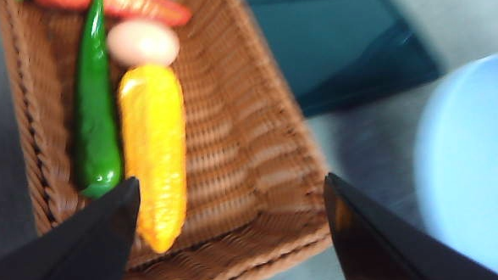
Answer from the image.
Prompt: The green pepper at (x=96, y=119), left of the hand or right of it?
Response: left

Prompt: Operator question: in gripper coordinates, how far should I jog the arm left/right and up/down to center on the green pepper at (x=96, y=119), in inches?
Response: left 4.0 inches and down 1.9 inches

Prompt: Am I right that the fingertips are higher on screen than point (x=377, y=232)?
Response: yes

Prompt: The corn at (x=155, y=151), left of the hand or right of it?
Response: left

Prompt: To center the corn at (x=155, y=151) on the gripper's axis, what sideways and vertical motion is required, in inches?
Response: left 2.2 inches and down 2.5 inches

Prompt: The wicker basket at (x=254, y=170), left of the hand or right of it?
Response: right

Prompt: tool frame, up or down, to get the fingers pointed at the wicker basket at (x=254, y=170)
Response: down

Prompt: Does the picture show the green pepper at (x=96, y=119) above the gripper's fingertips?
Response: yes

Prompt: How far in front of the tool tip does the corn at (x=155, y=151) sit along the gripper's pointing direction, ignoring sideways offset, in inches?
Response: 5.3 inches

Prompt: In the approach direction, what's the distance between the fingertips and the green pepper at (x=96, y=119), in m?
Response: 0.156 metres

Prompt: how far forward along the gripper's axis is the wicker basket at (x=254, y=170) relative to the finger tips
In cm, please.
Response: 18.5 centimetres

